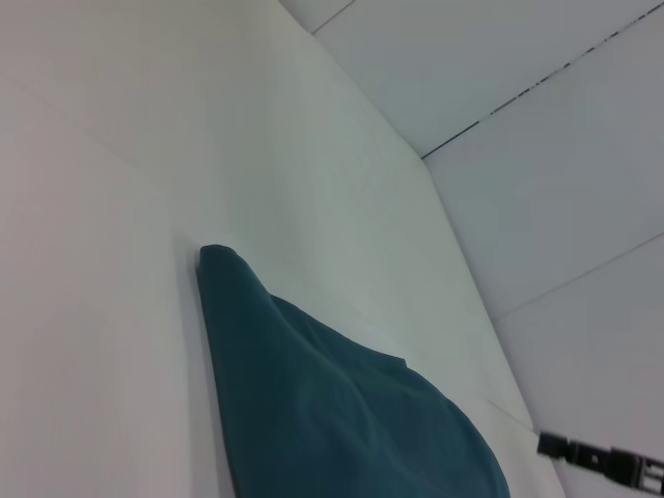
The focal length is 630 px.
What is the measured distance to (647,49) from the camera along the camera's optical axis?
1.082 meters

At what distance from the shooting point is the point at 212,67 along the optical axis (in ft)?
1.928

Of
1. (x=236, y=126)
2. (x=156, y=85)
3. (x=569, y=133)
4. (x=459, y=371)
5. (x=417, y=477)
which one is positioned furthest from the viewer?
(x=569, y=133)

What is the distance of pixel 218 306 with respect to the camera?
1.222ft

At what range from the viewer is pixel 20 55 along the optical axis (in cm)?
35.7

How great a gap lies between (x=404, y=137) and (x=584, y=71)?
337 millimetres

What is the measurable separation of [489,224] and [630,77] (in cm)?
33.7

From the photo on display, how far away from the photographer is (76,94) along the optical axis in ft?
1.254

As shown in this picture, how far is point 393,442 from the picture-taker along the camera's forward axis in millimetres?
412

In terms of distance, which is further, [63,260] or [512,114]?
[512,114]

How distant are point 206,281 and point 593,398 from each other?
707 millimetres

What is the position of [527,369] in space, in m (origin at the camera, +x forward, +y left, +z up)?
(0.974, -0.310, -0.179)

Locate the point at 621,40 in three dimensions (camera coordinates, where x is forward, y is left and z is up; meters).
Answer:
(1.118, -0.519, 0.372)

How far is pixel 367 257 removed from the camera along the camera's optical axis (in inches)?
26.72

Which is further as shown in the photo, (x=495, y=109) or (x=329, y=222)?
(x=495, y=109)

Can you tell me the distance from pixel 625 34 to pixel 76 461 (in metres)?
1.165

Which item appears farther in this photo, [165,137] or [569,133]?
[569,133]

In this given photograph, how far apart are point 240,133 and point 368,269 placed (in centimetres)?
20.1

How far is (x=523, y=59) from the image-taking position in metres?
1.131

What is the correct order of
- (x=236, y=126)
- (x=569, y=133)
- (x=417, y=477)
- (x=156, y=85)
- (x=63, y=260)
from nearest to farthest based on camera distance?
(x=63, y=260) → (x=417, y=477) → (x=156, y=85) → (x=236, y=126) → (x=569, y=133)

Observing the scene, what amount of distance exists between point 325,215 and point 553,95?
71.1 cm

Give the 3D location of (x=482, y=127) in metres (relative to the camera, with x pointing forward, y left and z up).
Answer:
(1.226, -0.304, 0.243)

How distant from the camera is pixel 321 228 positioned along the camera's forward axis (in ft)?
1.994
